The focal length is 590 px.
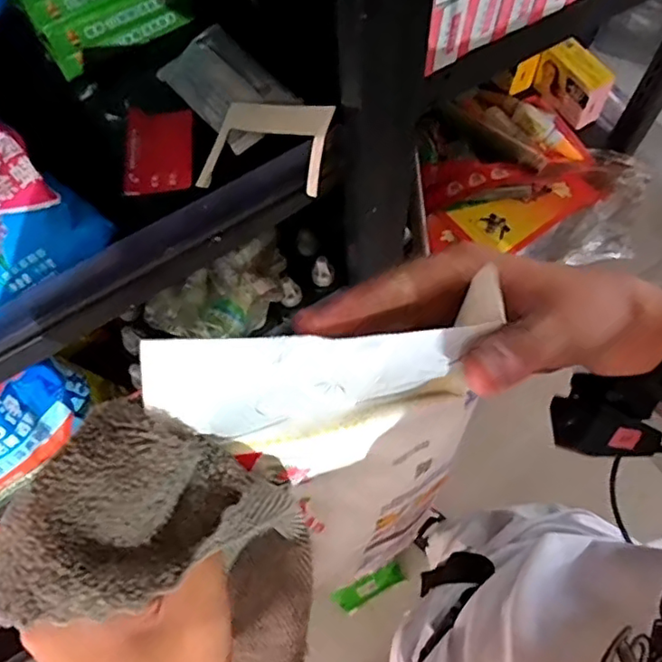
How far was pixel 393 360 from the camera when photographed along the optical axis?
0.735 ft

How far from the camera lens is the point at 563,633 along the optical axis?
1.189 ft

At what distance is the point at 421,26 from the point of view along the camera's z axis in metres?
0.385

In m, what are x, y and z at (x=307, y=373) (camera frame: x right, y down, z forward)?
(-0.009, 0.016, 0.217)

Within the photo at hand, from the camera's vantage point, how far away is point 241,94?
49.0 centimetres

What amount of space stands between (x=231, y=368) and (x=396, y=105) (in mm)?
307

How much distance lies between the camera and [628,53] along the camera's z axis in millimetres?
2026

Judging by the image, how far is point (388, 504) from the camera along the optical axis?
29.7 cm

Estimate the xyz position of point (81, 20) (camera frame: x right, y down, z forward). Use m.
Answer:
(-0.208, -0.259, 0.493)

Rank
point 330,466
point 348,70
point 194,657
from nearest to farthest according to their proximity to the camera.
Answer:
1. point 194,657
2. point 330,466
3. point 348,70

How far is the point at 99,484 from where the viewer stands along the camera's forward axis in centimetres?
19.7

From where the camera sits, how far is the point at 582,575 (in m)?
0.413

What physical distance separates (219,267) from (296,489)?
38.7 cm

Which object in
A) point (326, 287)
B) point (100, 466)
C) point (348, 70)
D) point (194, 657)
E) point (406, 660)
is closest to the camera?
point (100, 466)

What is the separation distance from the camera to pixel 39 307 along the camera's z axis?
0.427m

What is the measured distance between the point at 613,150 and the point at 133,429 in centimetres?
77.0

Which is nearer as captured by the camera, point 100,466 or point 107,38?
point 100,466

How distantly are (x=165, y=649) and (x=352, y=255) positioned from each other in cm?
48.9

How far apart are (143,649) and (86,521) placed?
0.181ft

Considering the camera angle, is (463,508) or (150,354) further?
(463,508)

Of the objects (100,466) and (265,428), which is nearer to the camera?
(100,466)

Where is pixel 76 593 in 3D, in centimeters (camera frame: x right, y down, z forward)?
(-8.2, 8.4, 19.0)

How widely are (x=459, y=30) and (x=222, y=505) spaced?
0.394m
